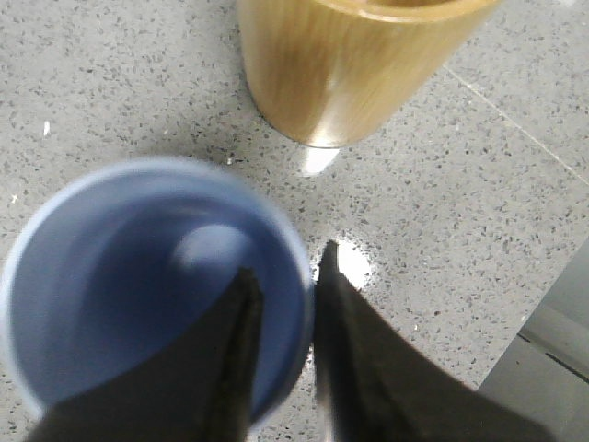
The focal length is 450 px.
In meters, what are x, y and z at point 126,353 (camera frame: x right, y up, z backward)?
(-0.054, -0.049, -0.147)

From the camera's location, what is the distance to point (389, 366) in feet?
0.237

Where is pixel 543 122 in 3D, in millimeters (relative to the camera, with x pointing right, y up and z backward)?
(128, 40, -235)

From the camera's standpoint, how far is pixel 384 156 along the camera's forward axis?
22.8 cm

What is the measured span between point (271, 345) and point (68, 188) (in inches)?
2.72

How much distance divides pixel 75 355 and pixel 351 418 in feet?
0.295

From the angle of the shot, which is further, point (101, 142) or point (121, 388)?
point (101, 142)

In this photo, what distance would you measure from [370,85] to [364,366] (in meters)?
0.091

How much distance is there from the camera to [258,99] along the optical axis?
20.6 centimetres

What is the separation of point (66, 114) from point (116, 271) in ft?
0.349

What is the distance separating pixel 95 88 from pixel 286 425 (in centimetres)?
18.6

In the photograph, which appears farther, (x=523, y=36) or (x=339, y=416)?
(x=523, y=36)

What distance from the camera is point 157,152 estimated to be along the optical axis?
0.221 metres

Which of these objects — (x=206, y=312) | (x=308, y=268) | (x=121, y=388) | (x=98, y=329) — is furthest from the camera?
(x=98, y=329)

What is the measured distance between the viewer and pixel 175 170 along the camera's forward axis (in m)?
0.117

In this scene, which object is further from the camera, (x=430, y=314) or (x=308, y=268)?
(x=430, y=314)

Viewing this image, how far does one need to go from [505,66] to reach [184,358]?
229mm

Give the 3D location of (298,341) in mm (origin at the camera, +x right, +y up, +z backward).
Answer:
(1, -35, -112)

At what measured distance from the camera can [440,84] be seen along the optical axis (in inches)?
9.20

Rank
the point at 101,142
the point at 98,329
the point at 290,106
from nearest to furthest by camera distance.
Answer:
1. the point at 98,329
2. the point at 290,106
3. the point at 101,142

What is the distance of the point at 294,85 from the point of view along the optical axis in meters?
0.149

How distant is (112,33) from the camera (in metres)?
0.225

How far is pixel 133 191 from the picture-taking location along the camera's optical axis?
0.427ft
